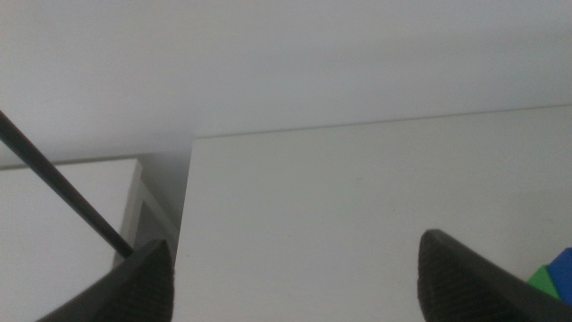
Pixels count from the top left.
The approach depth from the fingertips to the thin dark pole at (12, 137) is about 26.4 centimeters.
